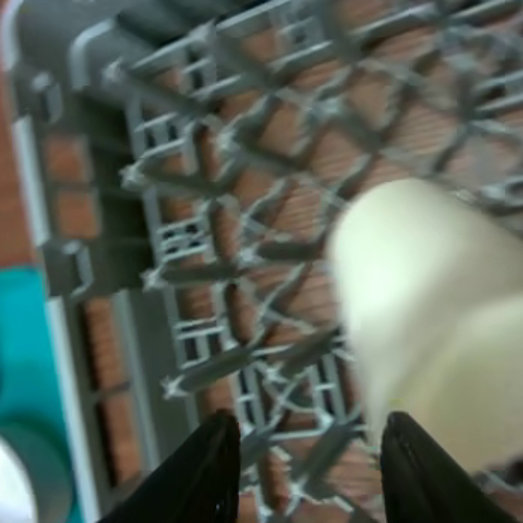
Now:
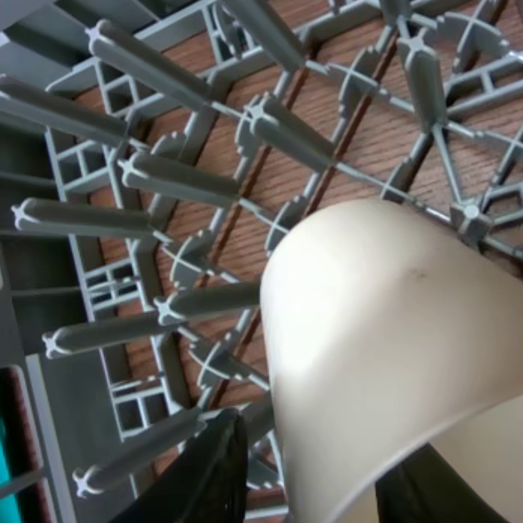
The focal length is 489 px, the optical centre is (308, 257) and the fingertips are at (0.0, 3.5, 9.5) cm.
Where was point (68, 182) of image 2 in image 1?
[149, 149]
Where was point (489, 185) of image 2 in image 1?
[510, 174]
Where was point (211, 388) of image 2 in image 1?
[264, 329]
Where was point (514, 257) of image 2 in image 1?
out of view
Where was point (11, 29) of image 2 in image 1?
[115, 18]
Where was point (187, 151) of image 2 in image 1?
[257, 128]
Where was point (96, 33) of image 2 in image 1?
[210, 28]
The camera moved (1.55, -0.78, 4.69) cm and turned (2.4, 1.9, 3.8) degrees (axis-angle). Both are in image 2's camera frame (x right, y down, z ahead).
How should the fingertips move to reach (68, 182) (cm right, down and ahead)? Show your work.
Same point in image 1: (149, 149)
Lens distortion: small
Without the rotation = (149, 149) rotated by (-2.4, -1.9, -3.8) degrees = (126, 180)
Disparity in x = 126 - 68 = 58 px
Pixels from centre = 126 - 308 = -182 px
Depth = (focal length * move right - pixels from centre * move ahead) / disparity = (489 * 1.55 - (-182) * 4.69) / 58 = (757.95 - (-853.58)) / 58 = 1611.53 / 58 = 27.8 cm
Right of the camera ≈ -13.8 cm
Down from the camera ≈ -4.3 cm
Offset = (right, down, depth) - fingertips = (-13.8, -4.3, 27.8) - (0.0, 3.5, 9.5) = (-13.8, -7.8, 18.3) cm
Would closing now pinch that exact spot? no
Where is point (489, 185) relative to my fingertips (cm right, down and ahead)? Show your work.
Same point in image 1: (510, 174)
Lens distortion: small
Without the rotation = (510, 174) rotated by (-2.4, -1.9, -3.8) degrees = (485, 183)
Disparity in x = 485 - 489 = -4 px, too small to triangulate
Estimated depth ≈ 20.9 cm
Right of the camera = (x - centre x) * depth / focal length = (489 - 308) * 20.9 / 489 = 7.7 cm
Down from the camera = (y - centre y) * depth / focal length = (185 - 257) * 20.9 / 489 = -3.1 cm
Offset = (right, down, depth) - fingertips = (7.7, -3.1, 20.9) - (0.0, 3.5, 9.5) = (7.7, -6.6, 11.4) cm
Would closing now pinch that exact spot? no
